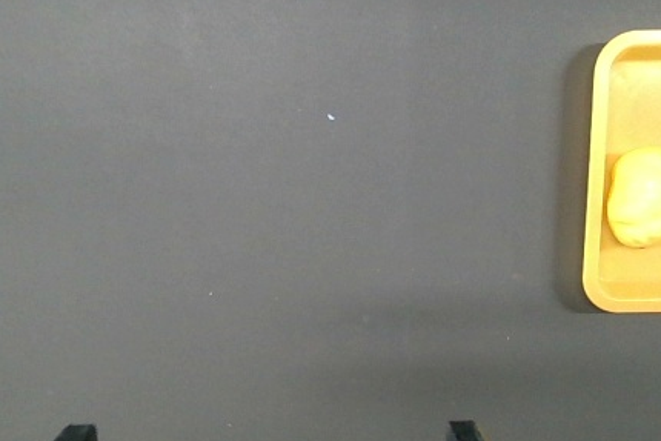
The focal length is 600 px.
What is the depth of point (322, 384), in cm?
62.4
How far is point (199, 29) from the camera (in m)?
0.568
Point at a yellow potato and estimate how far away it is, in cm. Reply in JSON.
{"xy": [647, 195], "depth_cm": 53.2}
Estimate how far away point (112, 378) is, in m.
0.629
